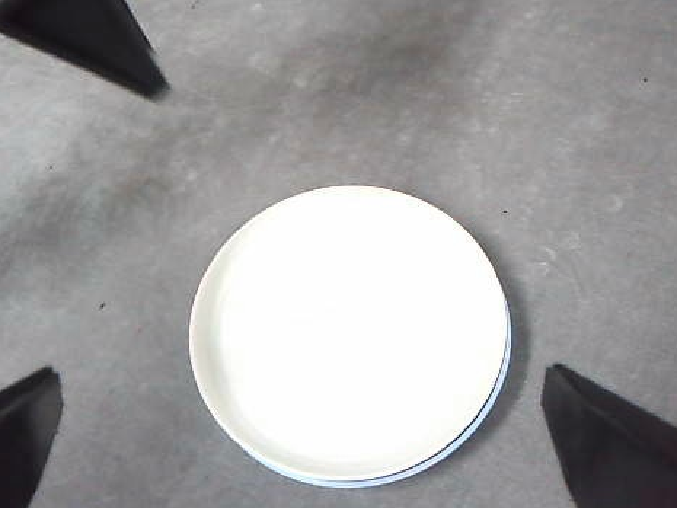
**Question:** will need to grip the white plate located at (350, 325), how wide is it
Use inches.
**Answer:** About 8 in across.

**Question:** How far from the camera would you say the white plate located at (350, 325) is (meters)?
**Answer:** Approximately 0.45 m.

